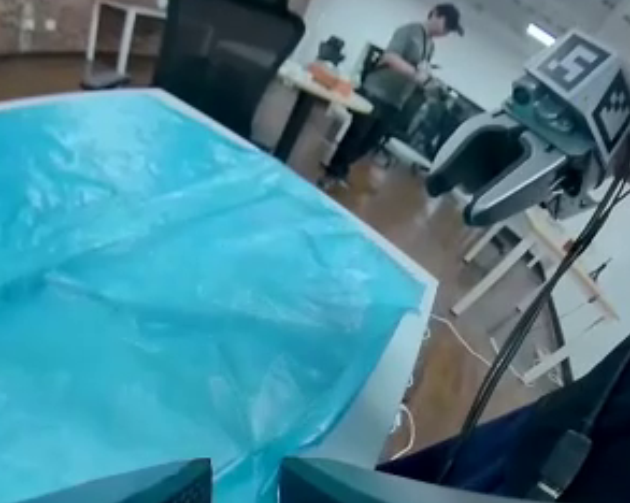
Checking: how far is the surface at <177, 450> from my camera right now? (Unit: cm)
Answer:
15
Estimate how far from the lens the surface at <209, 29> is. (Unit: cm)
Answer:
104
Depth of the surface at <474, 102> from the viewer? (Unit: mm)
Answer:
4804
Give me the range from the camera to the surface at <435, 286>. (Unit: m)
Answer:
0.46
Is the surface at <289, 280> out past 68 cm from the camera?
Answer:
no
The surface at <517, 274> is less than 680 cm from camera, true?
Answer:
yes
